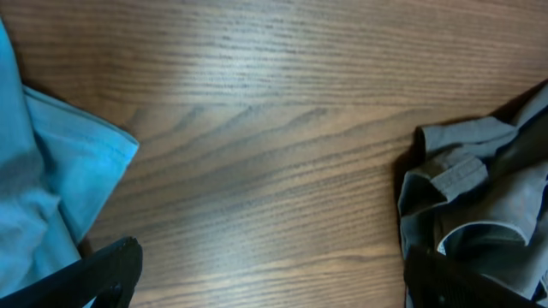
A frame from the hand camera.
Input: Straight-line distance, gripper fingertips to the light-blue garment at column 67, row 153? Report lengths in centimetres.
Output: approx. 12.5 centimetres
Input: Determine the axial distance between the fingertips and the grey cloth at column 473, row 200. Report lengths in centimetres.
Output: approx. 10.3 centimetres
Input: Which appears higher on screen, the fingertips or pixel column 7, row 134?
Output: pixel column 7, row 134
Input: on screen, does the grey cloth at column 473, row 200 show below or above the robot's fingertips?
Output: above
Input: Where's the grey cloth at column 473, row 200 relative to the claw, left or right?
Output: right
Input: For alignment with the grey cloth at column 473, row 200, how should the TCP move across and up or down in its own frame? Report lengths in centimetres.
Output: right 15.1 centimetres / down 5.1 centimetres
